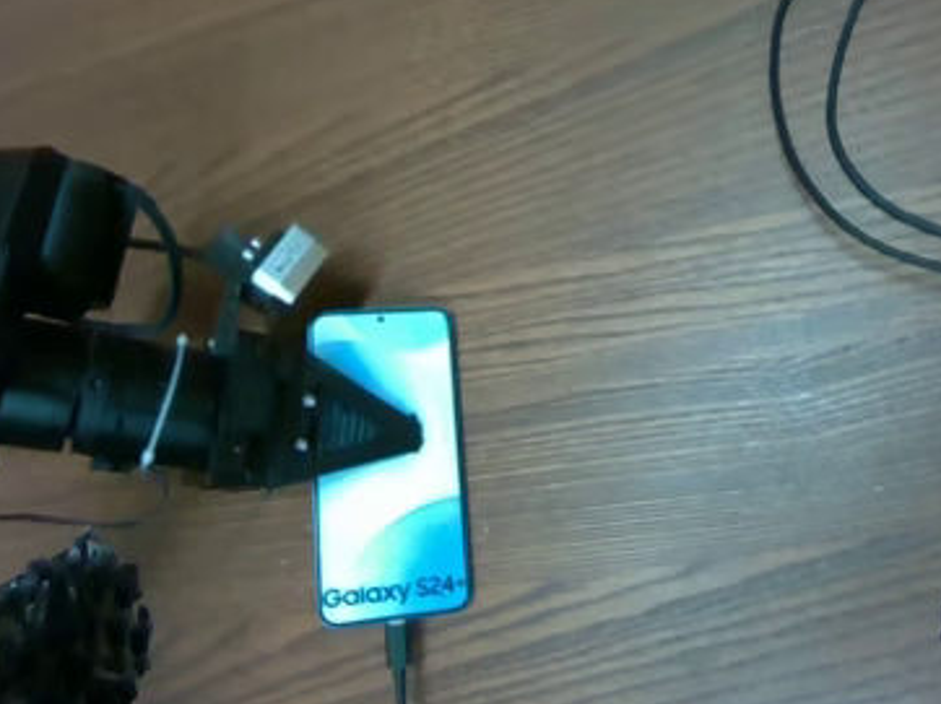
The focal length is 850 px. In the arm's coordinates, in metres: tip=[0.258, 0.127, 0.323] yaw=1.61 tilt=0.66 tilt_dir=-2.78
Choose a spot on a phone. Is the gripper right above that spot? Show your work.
Phone: pixel (391, 505)
Going straight down, the gripper lands at: (729, 481)
Error right in the image ≈ -0.173 m
Error up in the image ≈ -0.013 m
Image right, in the arm's axes = (cos(yaw), sin(yaw)) = (cos(1.61), sin(1.61)) = (-0.039, 0.999)
Image up, in the arm's axes = (-sin(yaw), cos(yaw)) = (-0.999, -0.039)
Move = error right × image right + error up × image up = -0.173 × (-0.039, 0.999) + (-0.013) × (-0.999, -0.039) = (0.020, -0.172) m
Target = tip + move = (0.258, 0.127) + (0.020, -0.172) = (0.278, -0.045) m
Distance to move = √(0.020² + (-0.172)²) = 0.173 m
Lined up (within 0.02 m)? 0.173 ≥ 0.02, so no
